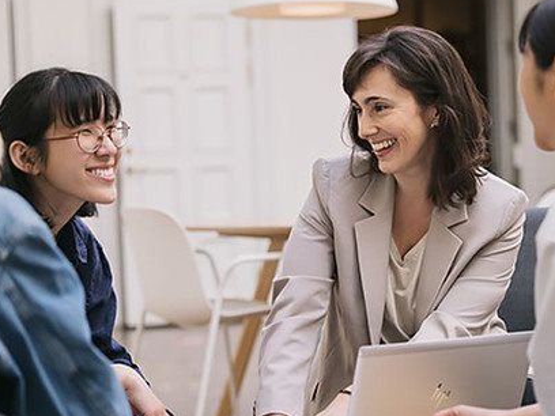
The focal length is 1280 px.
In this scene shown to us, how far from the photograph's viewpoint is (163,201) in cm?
817

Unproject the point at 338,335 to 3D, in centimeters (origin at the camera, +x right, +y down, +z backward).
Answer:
(11, 23, -227)

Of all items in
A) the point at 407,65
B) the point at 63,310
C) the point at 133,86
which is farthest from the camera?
the point at 133,86

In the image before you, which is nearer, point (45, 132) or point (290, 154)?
point (45, 132)

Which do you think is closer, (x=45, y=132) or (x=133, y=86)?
(x=45, y=132)

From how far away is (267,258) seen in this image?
176 inches

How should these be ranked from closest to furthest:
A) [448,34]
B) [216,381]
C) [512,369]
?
[512,369] < [216,381] < [448,34]

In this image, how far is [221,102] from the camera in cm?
821

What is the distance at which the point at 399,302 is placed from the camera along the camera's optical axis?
2.21 metres

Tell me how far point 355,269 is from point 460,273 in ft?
0.59

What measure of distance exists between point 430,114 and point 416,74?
0.24 ft

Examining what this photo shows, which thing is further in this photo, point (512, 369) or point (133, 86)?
point (133, 86)

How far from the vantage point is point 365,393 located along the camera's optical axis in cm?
166

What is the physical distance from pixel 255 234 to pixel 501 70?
473 centimetres

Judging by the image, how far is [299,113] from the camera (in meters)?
8.31

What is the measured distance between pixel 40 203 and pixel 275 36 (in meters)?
6.28

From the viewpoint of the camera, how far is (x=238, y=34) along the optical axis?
8.20 meters

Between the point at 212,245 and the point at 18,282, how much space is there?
23.5 ft

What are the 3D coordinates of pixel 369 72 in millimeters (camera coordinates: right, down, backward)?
(158, -233, -2199)

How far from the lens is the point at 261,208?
8.26 m

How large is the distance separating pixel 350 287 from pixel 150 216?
7.35ft

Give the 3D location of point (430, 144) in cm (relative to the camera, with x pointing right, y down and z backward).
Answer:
(27, -11, -223)

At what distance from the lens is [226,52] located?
8182mm
